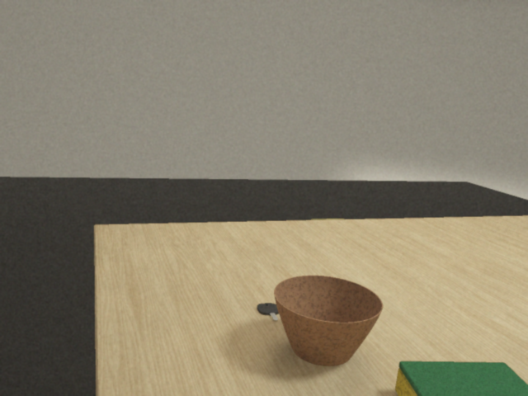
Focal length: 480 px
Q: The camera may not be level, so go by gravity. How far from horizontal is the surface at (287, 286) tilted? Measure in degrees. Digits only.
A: 74
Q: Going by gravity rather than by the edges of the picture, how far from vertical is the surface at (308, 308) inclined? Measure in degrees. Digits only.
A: 23
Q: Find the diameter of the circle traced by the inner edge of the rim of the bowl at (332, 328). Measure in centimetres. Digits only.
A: 11.3
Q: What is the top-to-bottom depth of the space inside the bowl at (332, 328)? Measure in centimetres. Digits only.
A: 5.8
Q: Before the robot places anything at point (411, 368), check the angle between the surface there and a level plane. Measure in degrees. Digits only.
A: 0
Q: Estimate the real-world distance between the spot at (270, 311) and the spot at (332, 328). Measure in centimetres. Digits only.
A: 14.9
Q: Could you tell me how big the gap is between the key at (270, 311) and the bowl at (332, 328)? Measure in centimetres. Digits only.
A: 3.4
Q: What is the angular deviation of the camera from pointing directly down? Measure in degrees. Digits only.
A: 77
